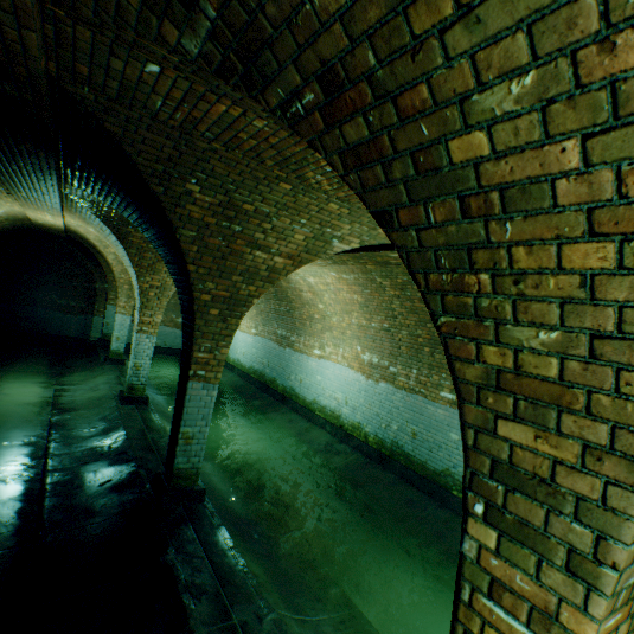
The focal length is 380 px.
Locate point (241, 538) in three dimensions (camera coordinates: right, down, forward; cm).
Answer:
(-104, 306, 509)

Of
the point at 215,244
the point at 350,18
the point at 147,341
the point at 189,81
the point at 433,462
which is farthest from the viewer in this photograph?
the point at 147,341

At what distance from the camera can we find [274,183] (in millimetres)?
4027

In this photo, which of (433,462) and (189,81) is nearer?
(189,81)

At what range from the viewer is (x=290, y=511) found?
22.1 feet

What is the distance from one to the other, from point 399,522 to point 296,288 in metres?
7.29

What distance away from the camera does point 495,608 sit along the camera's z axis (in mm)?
1401

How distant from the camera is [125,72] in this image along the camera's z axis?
2.63m

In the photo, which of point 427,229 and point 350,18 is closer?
point 350,18

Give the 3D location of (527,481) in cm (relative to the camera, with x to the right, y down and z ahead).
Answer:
(78, 61, 134)

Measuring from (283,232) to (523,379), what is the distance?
12.9 feet

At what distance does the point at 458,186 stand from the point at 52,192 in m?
7.50

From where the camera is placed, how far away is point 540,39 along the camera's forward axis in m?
0.92

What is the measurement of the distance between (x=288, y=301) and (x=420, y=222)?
11.6m

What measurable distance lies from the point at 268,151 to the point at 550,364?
2919mm

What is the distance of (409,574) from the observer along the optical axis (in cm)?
549

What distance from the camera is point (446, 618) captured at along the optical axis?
4.71 metres

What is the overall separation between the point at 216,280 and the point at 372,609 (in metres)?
4.73

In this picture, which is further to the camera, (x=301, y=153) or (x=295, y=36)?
(x=301, y=153)

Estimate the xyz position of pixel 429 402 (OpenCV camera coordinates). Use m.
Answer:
(2.40, 1.83, 7.91)

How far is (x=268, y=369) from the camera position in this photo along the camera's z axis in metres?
14.4

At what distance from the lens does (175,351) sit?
19931mm

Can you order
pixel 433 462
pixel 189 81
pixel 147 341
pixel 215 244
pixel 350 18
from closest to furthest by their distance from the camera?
1. pixel 350 18
2. pixel 189 81
3. pixel 215 244
4. pixel 433 462
5. pixel 147 341
